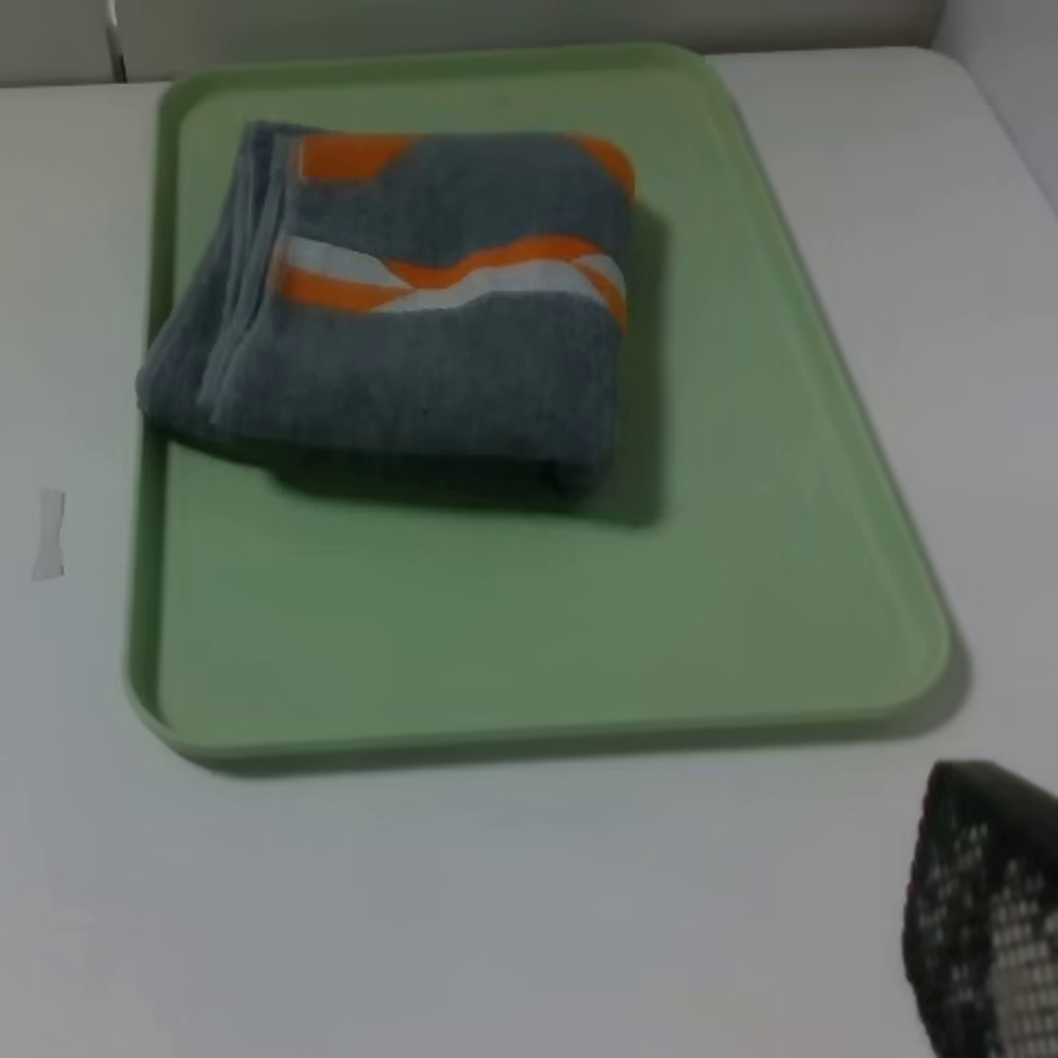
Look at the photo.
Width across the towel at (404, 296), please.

6.5 inches

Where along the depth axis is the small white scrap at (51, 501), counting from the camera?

19.1 inches

